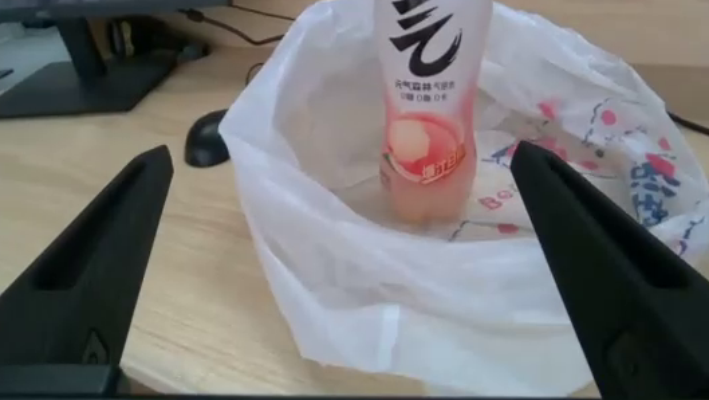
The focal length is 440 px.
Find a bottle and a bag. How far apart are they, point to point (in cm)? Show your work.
Bottle: pixel (432, 0), depth: about 22.6 cm
Bag: pixel (429, 304), depth: about 22.0 cm
Offset in the image plane: about 15.4 cm
Depth offset = 22.6 - 22.0 = 0.6 cm
Distance = sqrt(offset in the image plane^2 + depth offset^2) = sqrt(15.4^2 + 0.6^2) = 15.4 cm
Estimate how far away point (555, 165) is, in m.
0.109
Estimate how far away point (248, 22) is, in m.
0.681
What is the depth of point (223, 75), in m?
0.620
